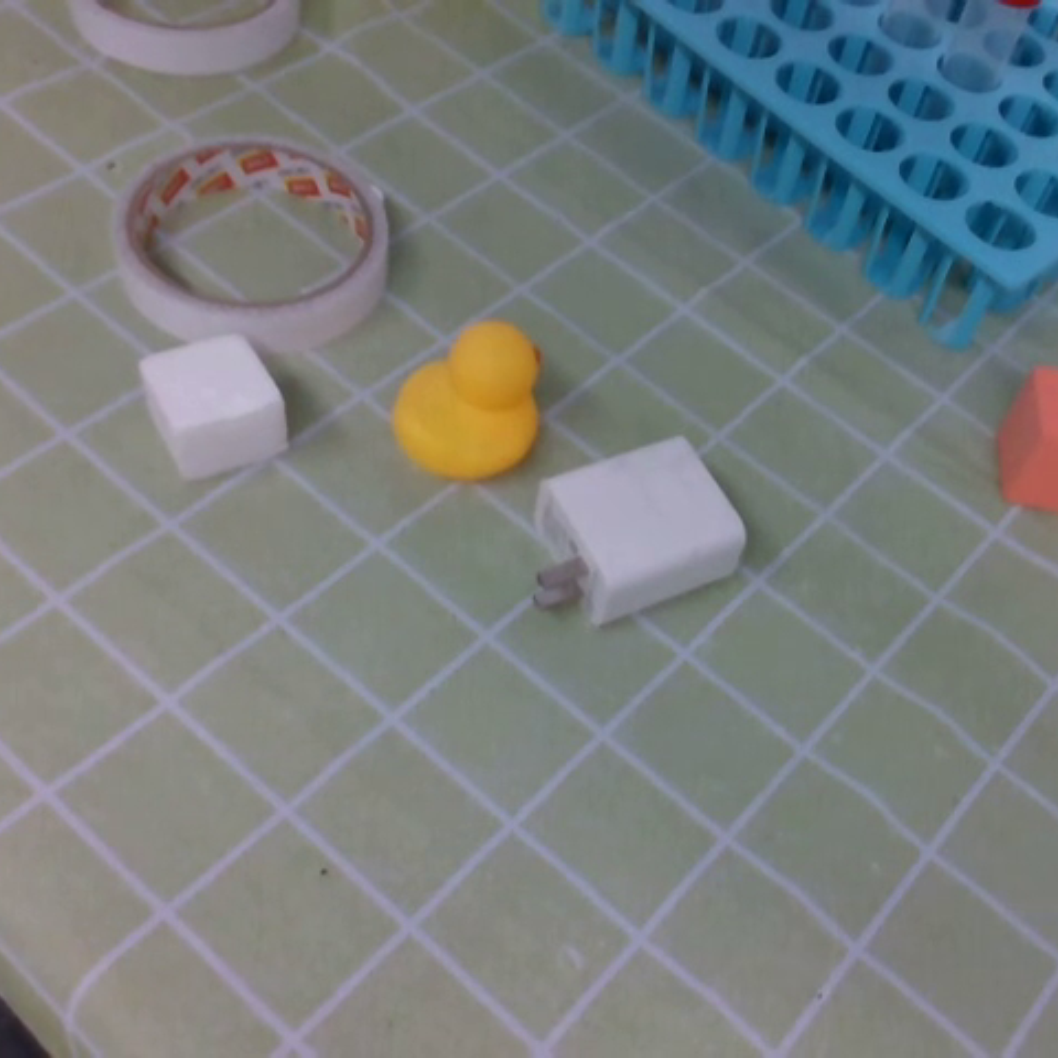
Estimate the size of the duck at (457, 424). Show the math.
Physical size: about 5.5 cm
Edge pixels: (413, 462), (541, 354)
Apparent size = sqrt((541 - 413)^2 + (462 - 354)^2) = 167 px
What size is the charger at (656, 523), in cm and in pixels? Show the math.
Physical size: about 5.8 cm
Edge pixels: (557, 557), (728, 500)
Apparent size = sqrt((728 - 557)^2 + (557 - 500)^2) = 180 px
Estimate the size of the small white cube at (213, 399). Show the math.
Physical size: about 4.2 cm
Edge pixels: (197, 341), (234, 469)
Apparent size = sqrt((234 - 197)^2 + (469 - 341)^2) = 133 px
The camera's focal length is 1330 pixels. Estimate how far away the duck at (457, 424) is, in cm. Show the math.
Depth = focal length * physical size / apparent size = 1330 * 5.5 / 167 = 43.8 cm
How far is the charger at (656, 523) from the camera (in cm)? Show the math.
Depth = focal length * physical size / apparent size = 1330 * 5.8 / 180 = 42.9 cm
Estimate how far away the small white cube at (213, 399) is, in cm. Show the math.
Depth = focal length * physical size / apparent size = 1330 * 4.2 / 133 = 42.0 cm
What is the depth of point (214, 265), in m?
0.484
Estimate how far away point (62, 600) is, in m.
0.399
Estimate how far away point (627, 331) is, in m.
0.504
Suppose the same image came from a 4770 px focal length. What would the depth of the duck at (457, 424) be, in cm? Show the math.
Depth = focal length * physical size / apparent size = 4770 * 5.5 / 167 = 157.1 cm
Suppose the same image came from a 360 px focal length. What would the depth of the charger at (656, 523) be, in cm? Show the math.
Depth = focal length * physical size / apparent size = 360 * 5.8 / 180 = 11.6 cm
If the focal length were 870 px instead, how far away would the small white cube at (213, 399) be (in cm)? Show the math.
Depth = focal length * physical size / apparent size = 870 * 4.2 / 133 = 27.5 cm
